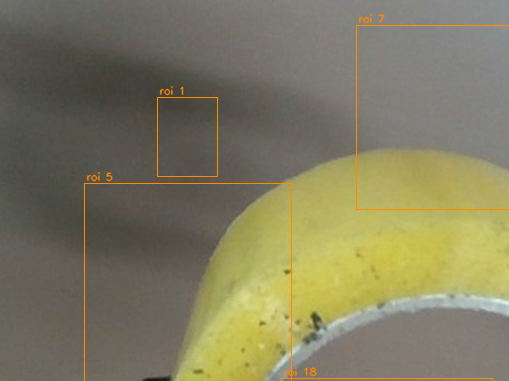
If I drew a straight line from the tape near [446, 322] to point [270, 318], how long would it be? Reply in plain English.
Measured in 3D, the distance from the tape near [446, 322] to point [270, 318] is 29.3cm.

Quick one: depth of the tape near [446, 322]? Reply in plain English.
In this image, the depth of the tape near [446, 322] is roughly 39.7cm.

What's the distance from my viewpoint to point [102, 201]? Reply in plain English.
Point [102, 201] is at a depth of 41.0cm.

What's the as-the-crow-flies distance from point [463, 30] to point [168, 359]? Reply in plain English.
The distance from point [463, 30] to point [168, 359] is 26.4cm.

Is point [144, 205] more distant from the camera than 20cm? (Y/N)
Y.

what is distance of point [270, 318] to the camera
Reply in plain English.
From the lens, point [270, 318] is about 13.0cm away.

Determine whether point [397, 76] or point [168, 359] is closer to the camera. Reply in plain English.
Of the two, point [397, 76] and point [168, 359], the one nearest the camera is point [397, 76].

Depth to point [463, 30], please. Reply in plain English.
The distance from the camera to point [463, 30] is 35.3cm.

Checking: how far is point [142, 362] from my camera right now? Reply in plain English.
Measured from the camera, point [142, 362] is 43.6cm away.

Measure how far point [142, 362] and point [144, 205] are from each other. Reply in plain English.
The real-world distance between point [142, 362] and point [144, 205] is approximately 10.6cm.

